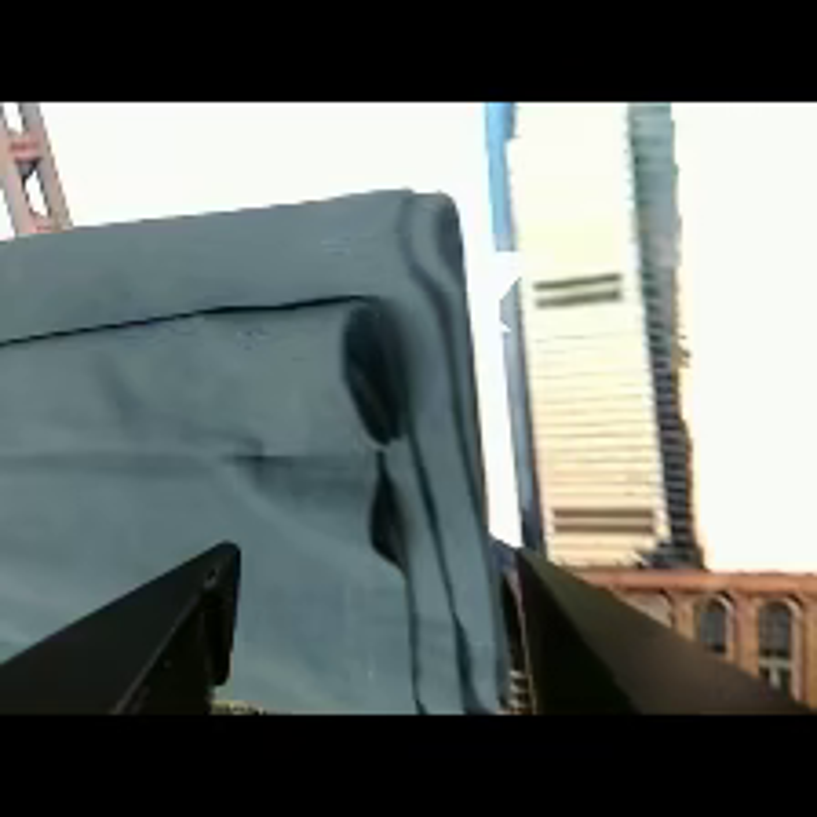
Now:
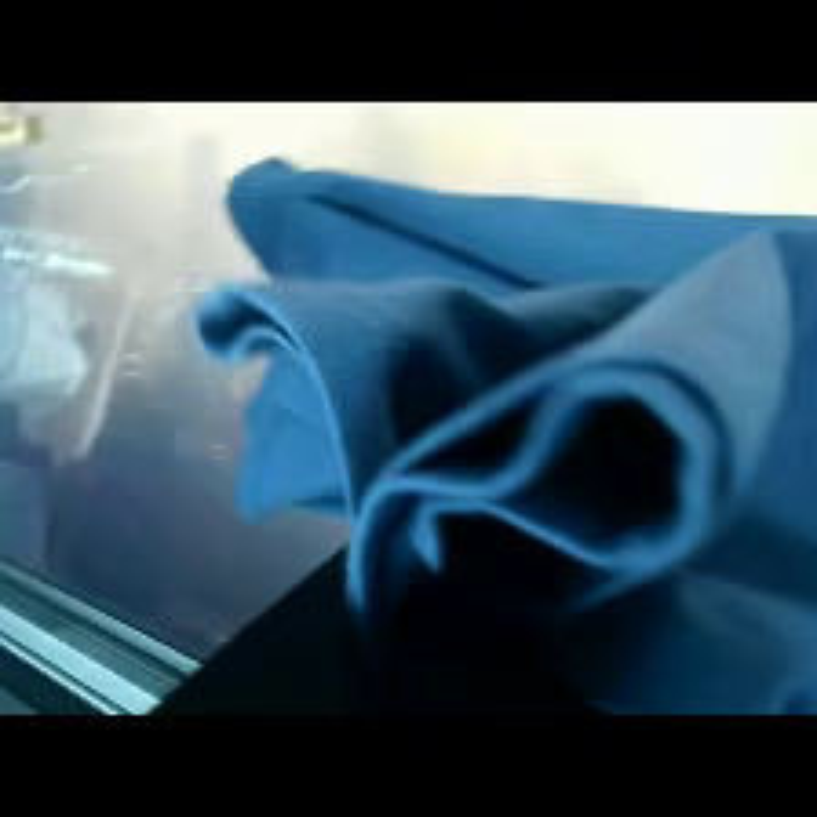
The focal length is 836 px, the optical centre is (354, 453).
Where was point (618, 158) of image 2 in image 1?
out of view
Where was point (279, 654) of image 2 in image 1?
on the gripper
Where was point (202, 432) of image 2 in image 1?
out of view
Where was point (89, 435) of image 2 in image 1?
out of view
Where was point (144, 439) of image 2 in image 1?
out of view
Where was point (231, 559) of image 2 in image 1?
out of view
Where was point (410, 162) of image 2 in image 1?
out of view
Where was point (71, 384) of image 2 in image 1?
out of view
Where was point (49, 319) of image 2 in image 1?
out of view
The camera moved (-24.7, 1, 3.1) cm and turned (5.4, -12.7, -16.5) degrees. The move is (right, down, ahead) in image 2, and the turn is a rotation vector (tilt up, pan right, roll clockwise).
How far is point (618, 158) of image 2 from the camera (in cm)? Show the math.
Match in image 1: out of view, so can't triangulate
Depth by eye ≈ 33.4 cm
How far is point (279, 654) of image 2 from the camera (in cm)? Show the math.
Match in image 1: it moves with the camera, so can't triangulate
Depth by eye ≈ 11.5 cm
